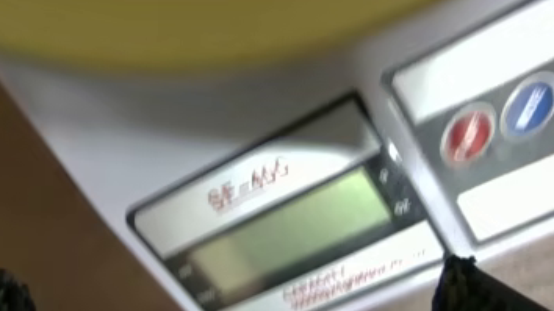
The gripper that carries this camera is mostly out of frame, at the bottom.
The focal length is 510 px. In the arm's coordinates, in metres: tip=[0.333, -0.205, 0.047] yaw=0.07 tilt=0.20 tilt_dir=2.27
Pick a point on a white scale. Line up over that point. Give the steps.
White scale: pixel (288, 182)
Spot straight below the gripper: (246, 211)
Error right in the picture ≈ 0.011 m
Error up in the picture ≈ 0.008 m
Picture right, in the arm's axes = (cos(yaw), sin(yaw)) = (cos(0.07), sin(0.07)) = (0.998, 0.070)
Picture up, in the arm's axes = (-sin(yaw), cos(yaw)) = (-0.070, 0.998)
Move = error right × picture right + error up × picture up = 0.011 × (0.998, 0.070) + 0.008 × (-0.070, 0.998) = (0.010, 0.009) m
New position = tip + move = (0.333, -0.205) + (0.010, 0.009) = (0.343, -0.196) m
Distance to move = √(0.010² + 0.009²) = 0.013 m
Lined up to begin with (within 0.02 m)? 0.013 < 0.02, so yes
